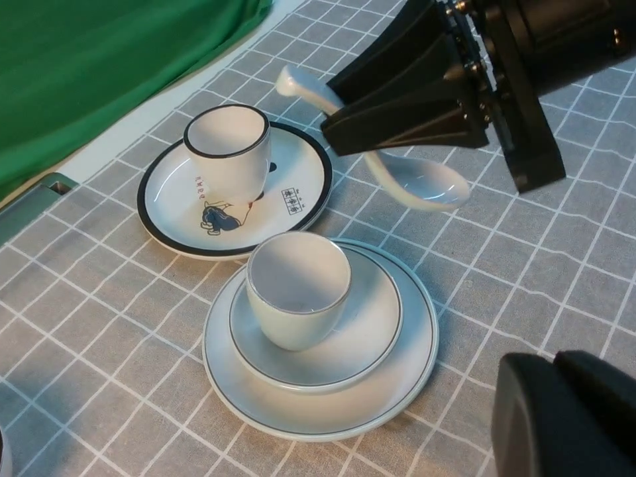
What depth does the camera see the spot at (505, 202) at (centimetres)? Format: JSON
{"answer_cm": 56.2}

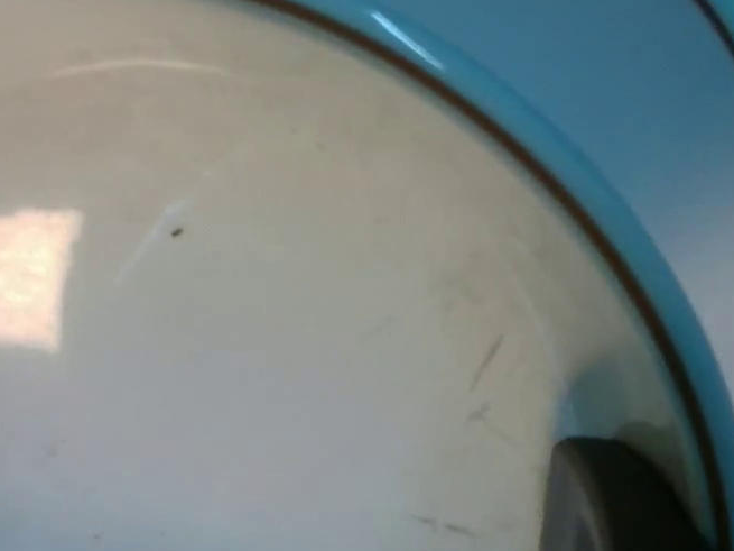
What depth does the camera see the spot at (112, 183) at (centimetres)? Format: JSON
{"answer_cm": 12.4}

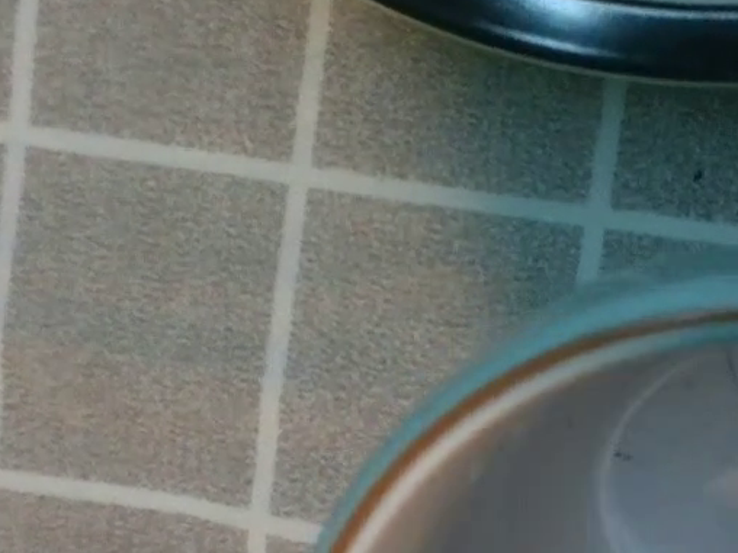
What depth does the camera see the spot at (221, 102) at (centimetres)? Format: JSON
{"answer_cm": 17.3}

